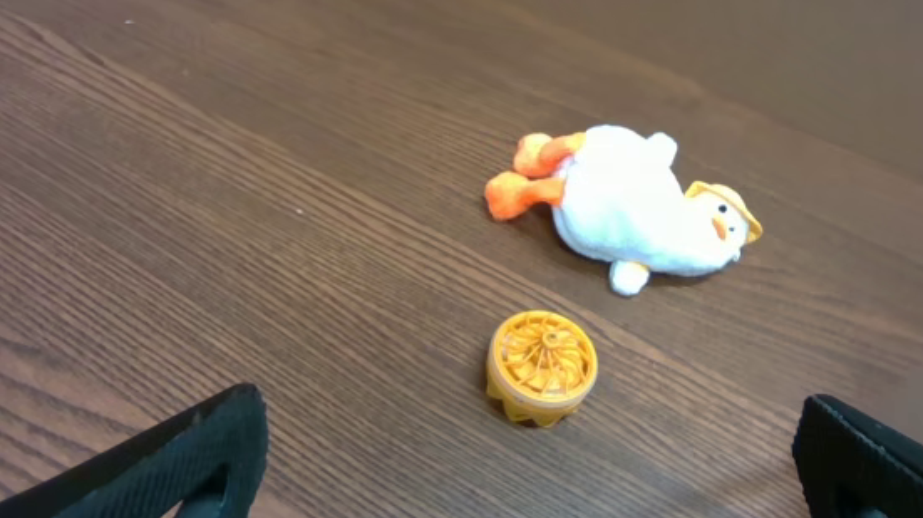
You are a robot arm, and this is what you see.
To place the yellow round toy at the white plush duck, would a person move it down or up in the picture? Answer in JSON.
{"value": "up"}
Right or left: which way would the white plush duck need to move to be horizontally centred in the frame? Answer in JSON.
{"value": "left"}
